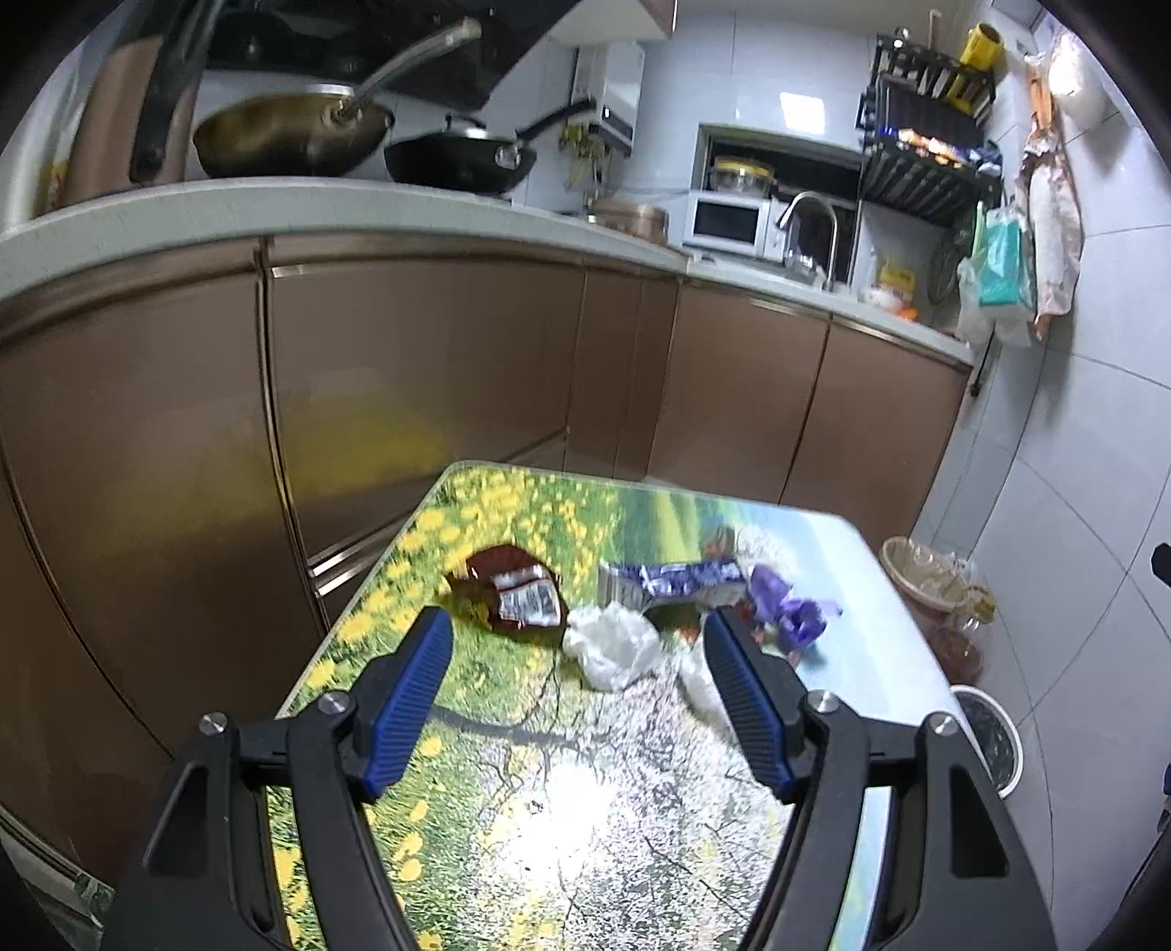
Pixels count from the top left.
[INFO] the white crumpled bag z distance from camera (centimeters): 31
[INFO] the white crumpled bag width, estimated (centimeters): 6
